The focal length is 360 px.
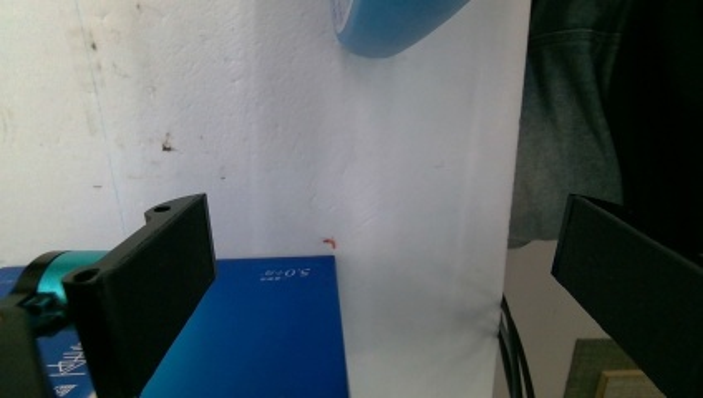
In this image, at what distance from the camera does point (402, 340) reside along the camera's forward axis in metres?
0.308

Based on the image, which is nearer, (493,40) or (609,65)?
(493,40)

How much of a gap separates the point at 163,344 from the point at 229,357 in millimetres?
108

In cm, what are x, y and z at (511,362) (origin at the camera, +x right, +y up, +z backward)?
(13.3, -13.6, -29.9)

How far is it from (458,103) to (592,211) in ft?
0.629

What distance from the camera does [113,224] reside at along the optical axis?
26.2 cm

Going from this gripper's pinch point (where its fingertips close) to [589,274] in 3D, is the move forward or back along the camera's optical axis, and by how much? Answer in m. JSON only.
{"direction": "back", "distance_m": 0.026}

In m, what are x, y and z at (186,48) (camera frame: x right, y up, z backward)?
(-0.109, 0.099, -0.237)

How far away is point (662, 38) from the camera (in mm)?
290

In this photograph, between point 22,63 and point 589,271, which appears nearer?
point 589,271

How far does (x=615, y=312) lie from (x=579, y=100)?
334 millimetres

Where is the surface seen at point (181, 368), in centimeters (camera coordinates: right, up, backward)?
(-7.8, -7.8, -16.5)

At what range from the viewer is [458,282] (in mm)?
299

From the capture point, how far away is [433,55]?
0.824ft

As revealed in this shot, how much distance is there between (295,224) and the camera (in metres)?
0.274

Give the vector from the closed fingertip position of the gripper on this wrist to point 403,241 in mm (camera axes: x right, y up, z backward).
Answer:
(31, -26, -172)

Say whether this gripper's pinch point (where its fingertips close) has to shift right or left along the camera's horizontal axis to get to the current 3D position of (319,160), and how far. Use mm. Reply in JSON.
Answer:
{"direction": "left", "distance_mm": 33}

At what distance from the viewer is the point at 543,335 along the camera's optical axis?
1122 mm

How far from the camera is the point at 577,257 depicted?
0.298ft

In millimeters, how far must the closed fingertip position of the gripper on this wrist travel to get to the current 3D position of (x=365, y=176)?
158

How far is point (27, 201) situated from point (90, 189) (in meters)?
0.044

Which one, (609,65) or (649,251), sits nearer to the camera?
(649,251)

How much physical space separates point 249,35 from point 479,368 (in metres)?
0.332

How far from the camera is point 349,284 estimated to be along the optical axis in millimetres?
290

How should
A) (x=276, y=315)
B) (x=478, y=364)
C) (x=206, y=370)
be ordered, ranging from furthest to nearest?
1. (x=478, y=364)
2. (x=276, y=315)
3. (x=206, y=370)

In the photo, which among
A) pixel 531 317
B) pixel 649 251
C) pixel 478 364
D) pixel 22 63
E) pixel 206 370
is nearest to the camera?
pixel 649 251

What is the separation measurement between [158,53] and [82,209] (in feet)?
0.411
